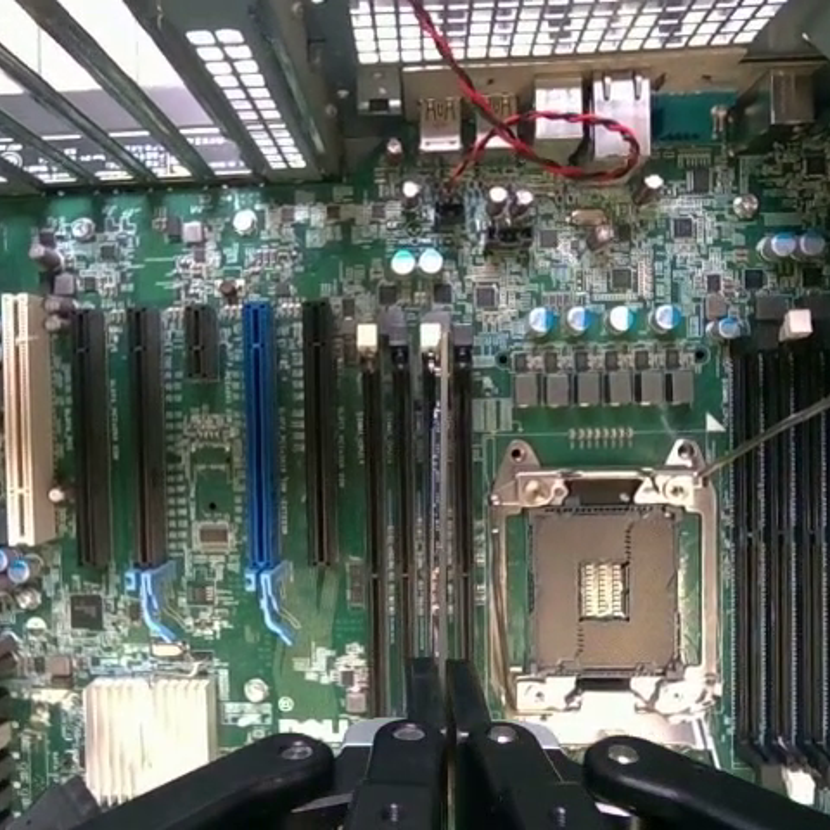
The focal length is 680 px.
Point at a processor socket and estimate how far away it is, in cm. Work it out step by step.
Position in the image: (593, 580)
Opposite edges: (488, 593), (718, 593)
Size in the image = 718 - 488 = 230 px
Actual size ≈ 7.8 cm
Depth = focal length × actual size / size in the image = 680 × 7.8 / 230 = 23.1 cm
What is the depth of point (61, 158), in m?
0.213
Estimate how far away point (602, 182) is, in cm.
22.9
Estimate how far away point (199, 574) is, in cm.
24.2
